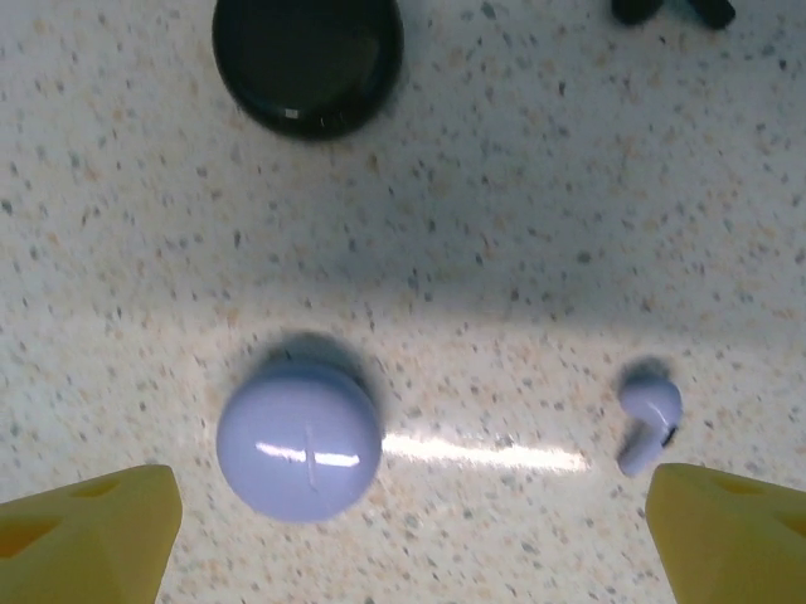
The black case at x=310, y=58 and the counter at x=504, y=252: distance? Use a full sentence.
From the black case at x=310, y=58 to the counter it is 7.4 cm.
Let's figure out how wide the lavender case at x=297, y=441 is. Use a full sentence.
The breadth of the lavender case at x=297, y=441 is about 4.8 cm.
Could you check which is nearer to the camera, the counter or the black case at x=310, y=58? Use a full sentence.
Depth-wise, of the counter and the black case at x=310, y=58, the nearer is the black case.
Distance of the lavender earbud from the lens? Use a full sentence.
Relative to the camera, the lavender earbud sits at a depth of 14.4 cm.
